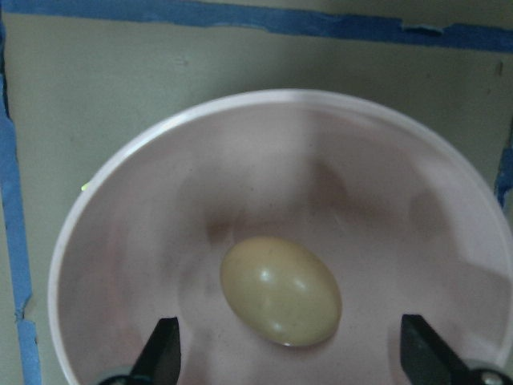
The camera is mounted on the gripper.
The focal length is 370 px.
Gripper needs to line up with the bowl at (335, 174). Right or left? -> Right
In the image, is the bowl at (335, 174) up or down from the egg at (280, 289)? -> Up
